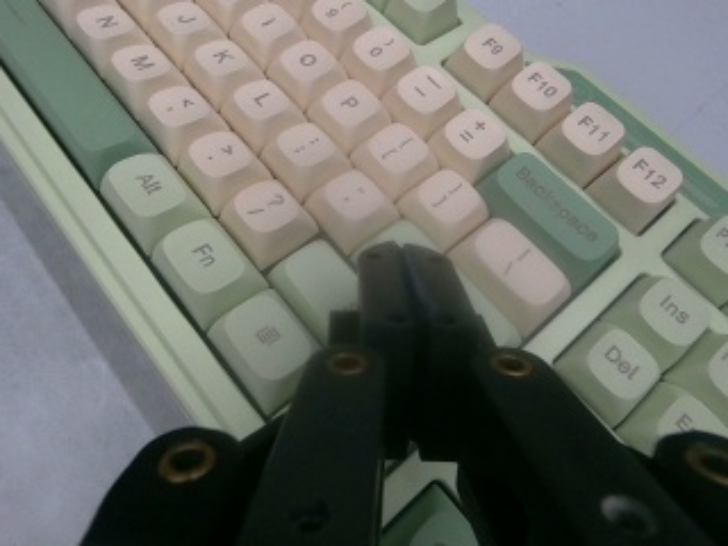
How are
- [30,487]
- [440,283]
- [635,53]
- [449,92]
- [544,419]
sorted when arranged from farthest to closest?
[635,53]
[449,92]
[30,487]
[440,283]
[544,419]

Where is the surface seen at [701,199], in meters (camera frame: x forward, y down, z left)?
(0.139, -0.021, -0.095)

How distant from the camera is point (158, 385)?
0.398 feet

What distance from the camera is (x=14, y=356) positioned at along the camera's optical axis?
0.119 metres

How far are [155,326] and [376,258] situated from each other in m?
0.052

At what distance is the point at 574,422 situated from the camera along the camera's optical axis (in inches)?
2.38

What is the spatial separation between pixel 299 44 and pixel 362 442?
0.396 ft

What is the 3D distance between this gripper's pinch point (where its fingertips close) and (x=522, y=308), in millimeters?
29

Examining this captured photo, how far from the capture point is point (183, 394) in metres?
0.103

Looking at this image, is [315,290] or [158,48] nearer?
[315,290]

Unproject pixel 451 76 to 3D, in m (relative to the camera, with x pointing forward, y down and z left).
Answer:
(0.147, -0.059, -0.026)

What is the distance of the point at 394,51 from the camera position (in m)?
0.141

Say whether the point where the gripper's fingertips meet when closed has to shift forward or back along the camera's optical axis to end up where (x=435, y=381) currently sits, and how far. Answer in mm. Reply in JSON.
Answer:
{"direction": "back", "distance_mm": 36}

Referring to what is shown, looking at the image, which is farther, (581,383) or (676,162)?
(676,162)

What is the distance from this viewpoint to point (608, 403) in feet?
0.355

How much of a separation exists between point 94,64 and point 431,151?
9.5 centimetres

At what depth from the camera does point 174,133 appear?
4.82 inches

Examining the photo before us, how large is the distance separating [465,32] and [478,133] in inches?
1.86

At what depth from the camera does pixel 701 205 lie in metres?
0.137

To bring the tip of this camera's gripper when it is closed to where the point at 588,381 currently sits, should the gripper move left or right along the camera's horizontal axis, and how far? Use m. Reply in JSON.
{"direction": "right", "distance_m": 0.042}

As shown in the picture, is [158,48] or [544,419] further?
[158,48]

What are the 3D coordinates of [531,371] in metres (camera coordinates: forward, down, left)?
(0.069, 0.014, -0.023)

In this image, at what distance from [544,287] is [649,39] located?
0.602 ft

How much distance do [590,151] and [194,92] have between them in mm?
106

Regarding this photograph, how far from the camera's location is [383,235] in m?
0.118

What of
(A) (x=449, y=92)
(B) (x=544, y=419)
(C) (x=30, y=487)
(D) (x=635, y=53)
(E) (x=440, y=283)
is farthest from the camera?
(D) (x=635, y=53)

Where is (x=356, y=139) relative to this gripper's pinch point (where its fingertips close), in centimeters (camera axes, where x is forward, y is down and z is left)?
(1.9, -4.2, 1.0)
